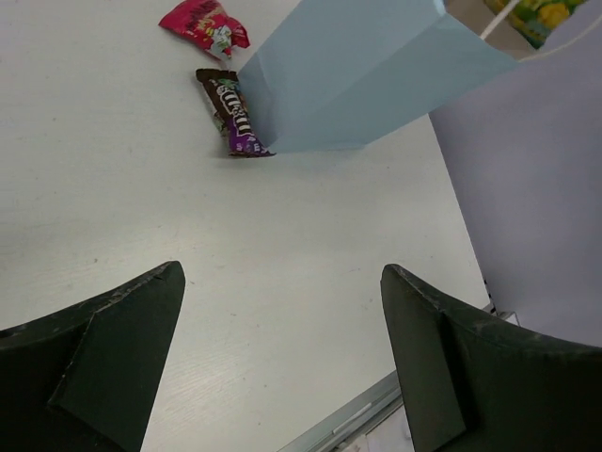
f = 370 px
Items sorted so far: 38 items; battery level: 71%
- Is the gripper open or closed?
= The gripper is open, with a wide gap between its two fingers.
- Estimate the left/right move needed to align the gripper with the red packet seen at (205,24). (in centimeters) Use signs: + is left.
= 10.3
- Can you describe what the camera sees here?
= Two small wrapped snacks, one red-pink and one dark brown and purple, lie on a pale tabletop next to a light blue object that looks like a paper bag. Two dark gripper fingers reach in from the bottom of the view. Past the table's edge there is a greyish-purple surface, and something green and yellow shows in the top right corner.
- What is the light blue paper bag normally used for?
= Carrying things
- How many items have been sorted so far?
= So far, 38 items have been sorted.
